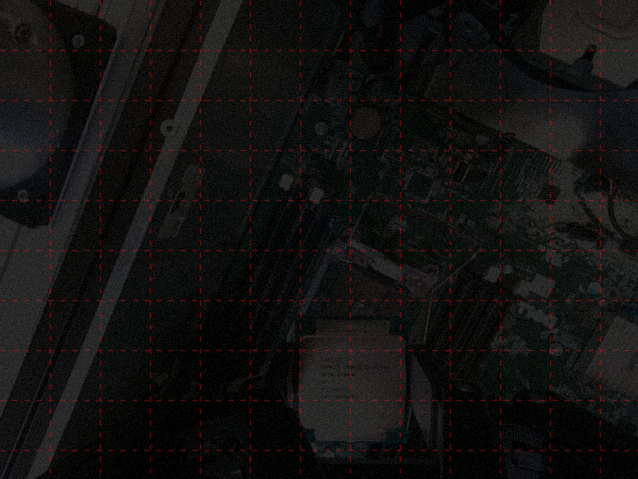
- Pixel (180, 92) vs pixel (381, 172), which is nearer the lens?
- pixel (180, 92)
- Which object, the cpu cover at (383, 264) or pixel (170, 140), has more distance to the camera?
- the cpu cover at (383, 264)
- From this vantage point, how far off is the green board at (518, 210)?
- 24 cm
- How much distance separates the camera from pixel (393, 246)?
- 25 cm
